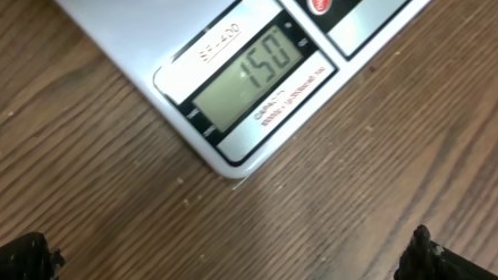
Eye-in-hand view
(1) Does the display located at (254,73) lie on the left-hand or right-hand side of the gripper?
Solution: right
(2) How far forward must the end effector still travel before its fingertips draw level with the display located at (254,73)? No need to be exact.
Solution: 0.09m
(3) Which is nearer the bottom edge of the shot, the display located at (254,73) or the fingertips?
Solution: the fingertips
